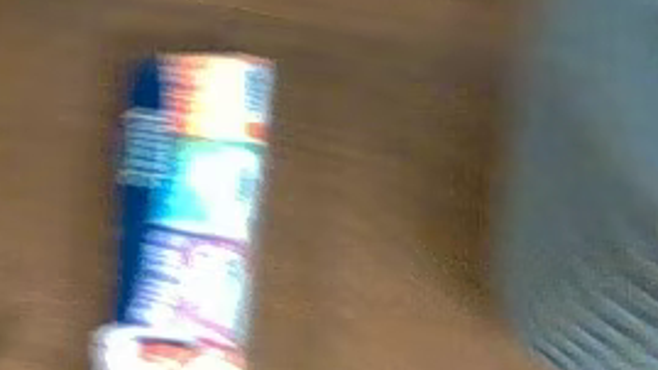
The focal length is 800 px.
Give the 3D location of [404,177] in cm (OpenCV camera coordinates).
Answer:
(4.0, -0.4, 46.7)

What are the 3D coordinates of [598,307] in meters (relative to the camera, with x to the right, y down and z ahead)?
(0.081, 0.038, 0.265)

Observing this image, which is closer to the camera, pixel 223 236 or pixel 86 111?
pixel 223 236

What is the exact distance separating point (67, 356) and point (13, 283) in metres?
0.054

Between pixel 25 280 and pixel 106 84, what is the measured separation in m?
0.133

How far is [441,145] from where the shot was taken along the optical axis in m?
0.477

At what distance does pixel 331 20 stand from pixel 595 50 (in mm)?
348

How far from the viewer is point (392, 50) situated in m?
0.501

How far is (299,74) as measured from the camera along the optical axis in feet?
1.609

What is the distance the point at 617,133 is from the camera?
167 mm

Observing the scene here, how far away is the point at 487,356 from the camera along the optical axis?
16.88 inches

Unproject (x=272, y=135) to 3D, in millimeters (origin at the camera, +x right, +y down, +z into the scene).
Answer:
(-35, -29, 472)

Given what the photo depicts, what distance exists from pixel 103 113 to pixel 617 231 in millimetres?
333

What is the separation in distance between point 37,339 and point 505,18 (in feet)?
1.105

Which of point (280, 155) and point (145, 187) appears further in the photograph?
point (280, 155)

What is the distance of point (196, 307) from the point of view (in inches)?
14.47

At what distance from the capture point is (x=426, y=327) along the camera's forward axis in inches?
17.04

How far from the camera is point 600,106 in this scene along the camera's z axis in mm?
170

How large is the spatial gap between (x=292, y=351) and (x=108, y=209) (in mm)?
133

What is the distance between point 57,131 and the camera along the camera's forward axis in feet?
1.526

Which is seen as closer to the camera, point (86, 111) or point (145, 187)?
point (145, 187)
